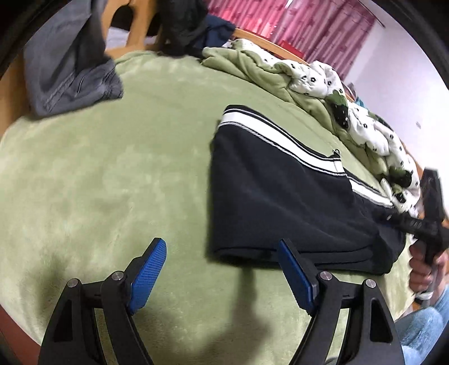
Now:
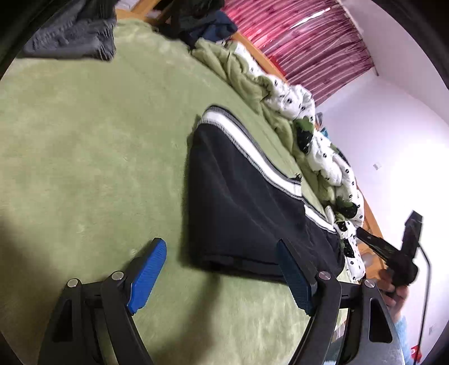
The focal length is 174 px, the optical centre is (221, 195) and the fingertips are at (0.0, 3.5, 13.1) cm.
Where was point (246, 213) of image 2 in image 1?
[274, 204]
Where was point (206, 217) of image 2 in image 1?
[225, 214]
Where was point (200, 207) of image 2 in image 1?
[220, 206]
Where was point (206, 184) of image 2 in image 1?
[224, 184]
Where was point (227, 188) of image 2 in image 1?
[253, 182]
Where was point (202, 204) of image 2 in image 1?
[222, 202]
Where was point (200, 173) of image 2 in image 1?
[219, 174]
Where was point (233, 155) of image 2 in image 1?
[258, 149]
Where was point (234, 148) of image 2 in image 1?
[259, 140]
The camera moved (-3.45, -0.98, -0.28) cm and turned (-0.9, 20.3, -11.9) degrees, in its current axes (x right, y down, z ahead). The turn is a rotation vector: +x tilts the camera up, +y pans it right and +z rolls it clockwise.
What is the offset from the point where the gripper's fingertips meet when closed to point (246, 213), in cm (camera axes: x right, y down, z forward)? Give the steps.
Same point in image 1: (274, 204)
Lens distortion: small
With the camera's turn undone = (274, 204) rotated by (0.9, -20.3, 11.9) degrees = (209, 205)
Parallax in x = 209 - 246 = -37 px
Pixels from centre = 209 - 221 = -12 px
Depth = (focal length · move right - pixels from centre · move ahead) / parallax = (174 · (-3.45) - (-12) · (-0.28)) / (-37) = (-600.3 - 3.36) / (-37) = -603.66 / (-37) = 16.3 cm
Right of the camera = (x - centre x) · depth / focal length = (246 - 221) · 16.3 / 174 = 2.3 cm
Down from the camera = (y - centre y) · depth / focal length = (213 - 195) · 16.3 / 174 = 1.7 cm
Offset = (right, down, depth) - fingertips = (2.3, 1.7, 16.3) - (0.0, 3.5, 13.1) = (2.3, -1.8, 3.2) cm
Is that point where the fingertips would close? no
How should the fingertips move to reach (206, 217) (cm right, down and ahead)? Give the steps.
Same point in image 1: (225, 214)
Lens distortion: small
With the camera's turn undone = (225, 214) rotated by (0.9, -20.3, 11.9) degrees = (158, 206)
Parallax in x = 158 - 206 = -48 px
Pixels from centre = 158 - 221 = -63 px
Depth = (focal length · move right - pixels from centre · move ahead) / parallax = (174 · (-3.45) - (-63) · (-0.28)) / (-48) = (-600.3 - 17.64) / (-48) = -617.94 / (-48) = 12.9 cm
Right of the camera = (x - centre x) · depth / focal length = (206 - 221) · 12.9 / 174 = -1.1 cm
Down from the camera = (y - centre y) · depth / focal length = (217 - 195) · 12.9 / 174 = 1.6 cm
Offset = (right, down, depth) - fingertips = (-1.1, 1.6, 12.9) - (0.0, 3.5, 13.1) = (-1.1, -1.9, -0.2) cm
Is that point where the fingertips would close? maybe
